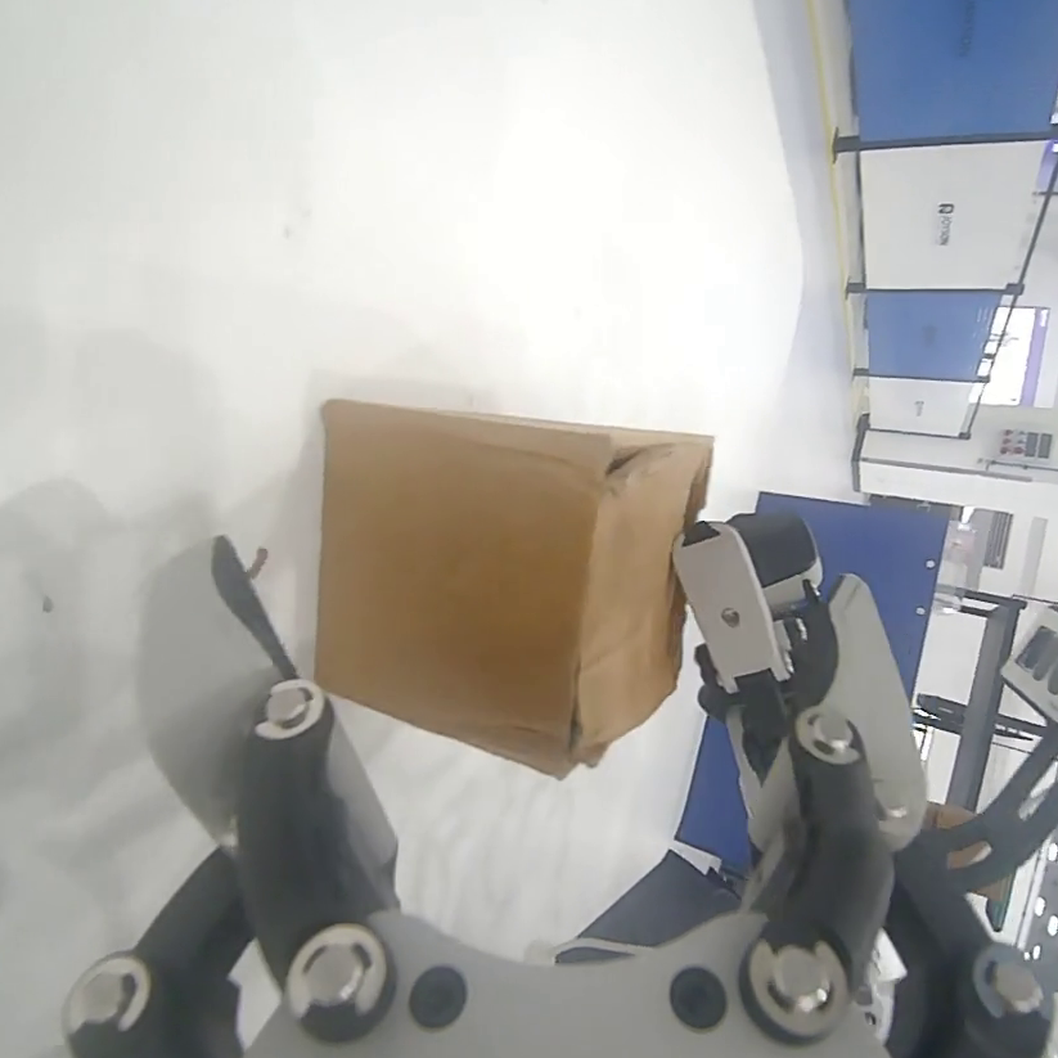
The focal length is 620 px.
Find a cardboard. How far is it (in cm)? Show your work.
Location: (502, 602)
Edges: (485, 749), (518, 420)
Span in pixels = √((518 - 485)² + (749 - 420)²) = 331 px
Physical span ≈ 7.9 cm
Depth = focal length × physical span / span in pixels = 620 × 7.9 / 331 = 14.8 cm
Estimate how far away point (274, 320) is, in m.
0.140
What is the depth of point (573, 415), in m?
0.271
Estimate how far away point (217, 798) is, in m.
0.084
